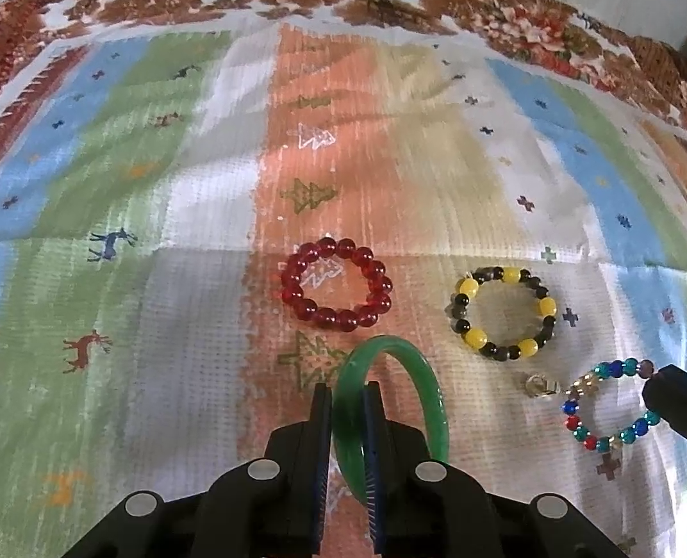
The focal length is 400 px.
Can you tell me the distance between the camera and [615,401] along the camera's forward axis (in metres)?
0.226

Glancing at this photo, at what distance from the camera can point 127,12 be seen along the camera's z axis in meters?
0.491

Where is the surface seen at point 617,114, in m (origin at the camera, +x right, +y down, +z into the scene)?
(0.492, -0.306, 0.541)

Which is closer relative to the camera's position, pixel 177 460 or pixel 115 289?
pixel 177 460

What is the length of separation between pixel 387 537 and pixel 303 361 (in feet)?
0.524

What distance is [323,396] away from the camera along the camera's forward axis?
112 millimetres

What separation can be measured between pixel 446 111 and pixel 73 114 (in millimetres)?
410

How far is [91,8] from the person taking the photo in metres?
0.492

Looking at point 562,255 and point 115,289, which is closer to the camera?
point 115,289

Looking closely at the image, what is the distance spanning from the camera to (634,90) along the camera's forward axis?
0.649m

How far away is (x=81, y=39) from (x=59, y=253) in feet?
1.546

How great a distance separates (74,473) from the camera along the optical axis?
0.504 feet

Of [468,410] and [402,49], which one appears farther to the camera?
[402,49]

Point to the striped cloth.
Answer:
(147,327)

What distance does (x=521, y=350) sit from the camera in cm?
23.9

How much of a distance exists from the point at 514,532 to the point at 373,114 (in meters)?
0.378

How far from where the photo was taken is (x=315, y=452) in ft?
0.278

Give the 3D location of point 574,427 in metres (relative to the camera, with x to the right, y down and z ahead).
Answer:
(0.152, 0.095, 0.212)
